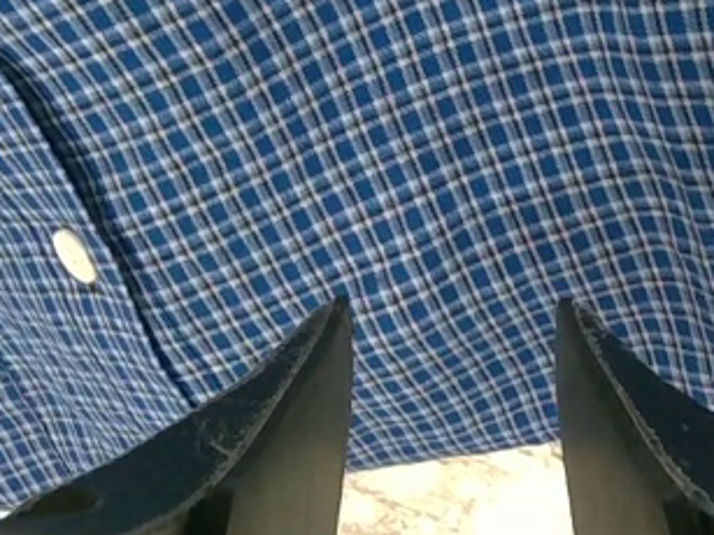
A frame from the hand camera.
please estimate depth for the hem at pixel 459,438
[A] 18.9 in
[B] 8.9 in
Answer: B
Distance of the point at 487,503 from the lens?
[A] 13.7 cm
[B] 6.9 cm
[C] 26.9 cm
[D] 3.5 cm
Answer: C
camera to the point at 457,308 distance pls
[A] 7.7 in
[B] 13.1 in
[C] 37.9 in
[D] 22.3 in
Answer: A
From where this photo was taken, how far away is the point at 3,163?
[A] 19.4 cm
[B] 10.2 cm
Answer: A
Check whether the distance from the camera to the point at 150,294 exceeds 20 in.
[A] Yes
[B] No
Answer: B
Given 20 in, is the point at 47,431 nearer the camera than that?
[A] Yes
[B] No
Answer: A
